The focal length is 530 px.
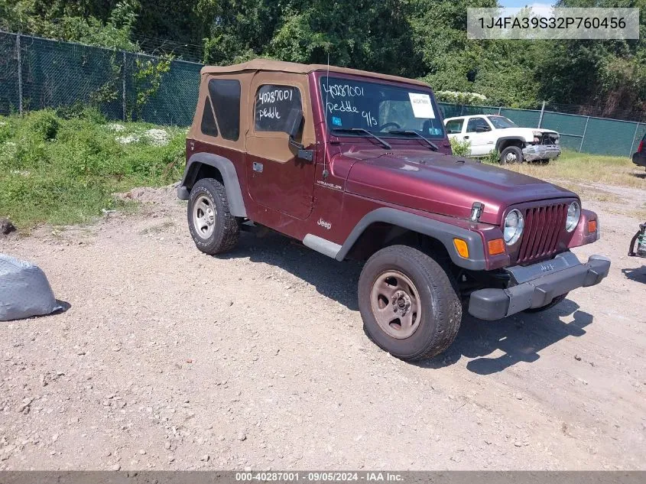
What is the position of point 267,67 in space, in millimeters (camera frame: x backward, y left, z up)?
(-4977, 522, 1632)

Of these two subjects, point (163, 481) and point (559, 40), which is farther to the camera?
point (559, 40)

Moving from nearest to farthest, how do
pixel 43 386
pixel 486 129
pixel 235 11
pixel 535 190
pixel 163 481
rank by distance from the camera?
pixel 163 481 < pixel 43 386 < pixel 535 190 < pixel 486 129 < pixel 235 11

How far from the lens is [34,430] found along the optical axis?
2.87m

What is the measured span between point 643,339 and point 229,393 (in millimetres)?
3571

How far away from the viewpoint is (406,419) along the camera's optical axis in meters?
3.23

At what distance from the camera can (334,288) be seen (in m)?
5.21

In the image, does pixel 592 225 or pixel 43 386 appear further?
pixel 592 225

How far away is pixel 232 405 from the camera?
3.24 m

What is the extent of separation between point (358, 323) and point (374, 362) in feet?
2.18

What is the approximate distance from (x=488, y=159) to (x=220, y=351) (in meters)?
13.2

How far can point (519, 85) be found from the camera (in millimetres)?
27875

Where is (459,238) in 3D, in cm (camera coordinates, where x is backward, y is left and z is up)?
(-335, -86, 2)

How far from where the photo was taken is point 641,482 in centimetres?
285

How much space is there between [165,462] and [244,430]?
1.53ft

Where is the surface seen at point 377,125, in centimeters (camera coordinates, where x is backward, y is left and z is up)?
(-472, -48, 104)

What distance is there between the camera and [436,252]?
3.91 metres

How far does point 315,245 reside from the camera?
14.5 ft

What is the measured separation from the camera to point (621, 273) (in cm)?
631

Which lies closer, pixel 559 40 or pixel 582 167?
pixel 582 167

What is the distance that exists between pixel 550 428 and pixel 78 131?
10726mm

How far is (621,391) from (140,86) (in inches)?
572

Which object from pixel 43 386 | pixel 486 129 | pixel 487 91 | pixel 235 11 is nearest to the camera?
pixel 43 386
